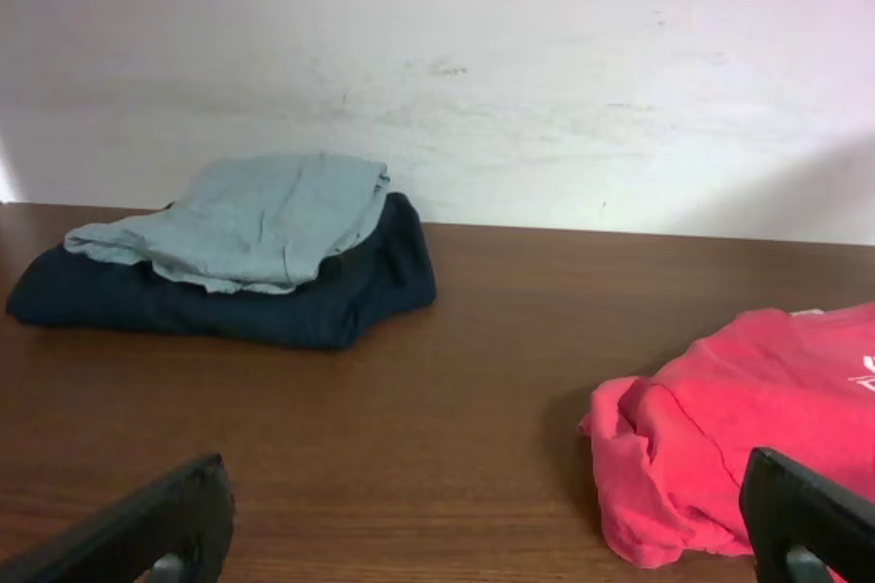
<question>How far does the light blue-grey fabric near (x=274, y=211) sit from the gripper fingertips in millimeters? Reply in plain English.</question>
<answer>Estimated at 396 mm.</answer>
<question>How far does the dark blue garment near (x=76, y=292) sit from the gripper fingertips in millimeters? Reply in plain English.</question>
<answer>Estimated at 435 mm.</answer>
